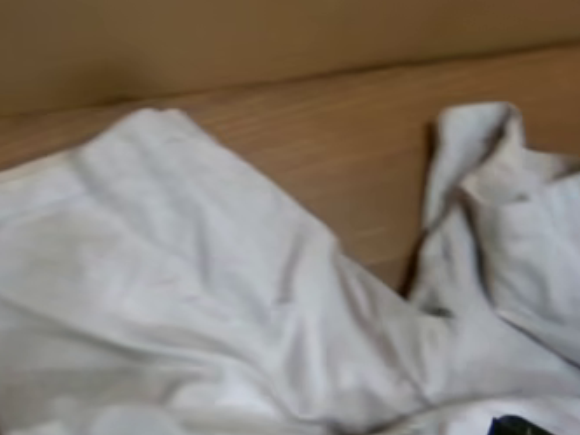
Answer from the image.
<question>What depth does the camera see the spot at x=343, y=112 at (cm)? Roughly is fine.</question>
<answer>49</answer>
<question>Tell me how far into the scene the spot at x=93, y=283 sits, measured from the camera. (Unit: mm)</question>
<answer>372</answer>
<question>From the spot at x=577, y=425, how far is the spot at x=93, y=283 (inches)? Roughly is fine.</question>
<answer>15</answer>
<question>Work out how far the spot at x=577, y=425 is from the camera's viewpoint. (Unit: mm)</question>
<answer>466</answer>
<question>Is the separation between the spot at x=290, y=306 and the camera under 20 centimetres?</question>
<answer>no</answer>
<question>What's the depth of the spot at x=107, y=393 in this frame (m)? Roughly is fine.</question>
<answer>0.35</answer>
